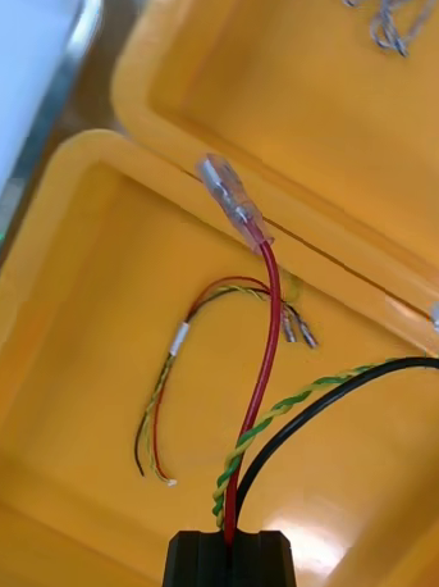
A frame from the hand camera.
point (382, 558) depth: 36.3 cm
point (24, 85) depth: 29.1 cm
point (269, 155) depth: 29.3 cm
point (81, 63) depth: 26.2 cm
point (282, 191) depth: 23.8 cm
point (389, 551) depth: 36.0 cm
